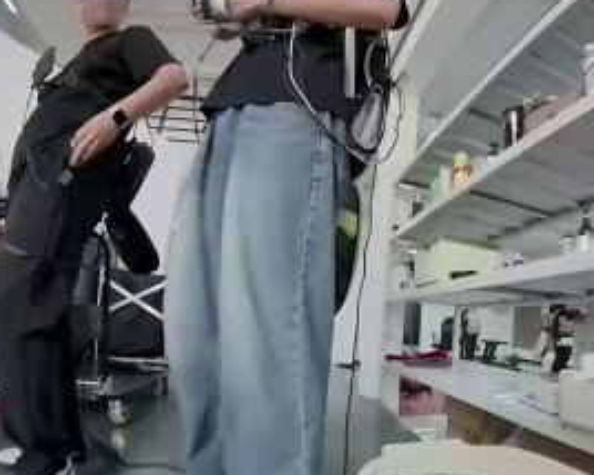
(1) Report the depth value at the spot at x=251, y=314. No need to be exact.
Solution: About 58 cm
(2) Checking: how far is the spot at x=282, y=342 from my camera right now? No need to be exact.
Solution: About 57 cm
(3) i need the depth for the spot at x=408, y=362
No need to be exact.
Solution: About 162 cm
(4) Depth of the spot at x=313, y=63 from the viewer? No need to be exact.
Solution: About 73 cm
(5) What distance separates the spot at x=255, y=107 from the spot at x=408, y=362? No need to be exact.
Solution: About 146 cm
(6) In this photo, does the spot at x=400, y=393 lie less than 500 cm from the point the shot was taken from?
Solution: Yes
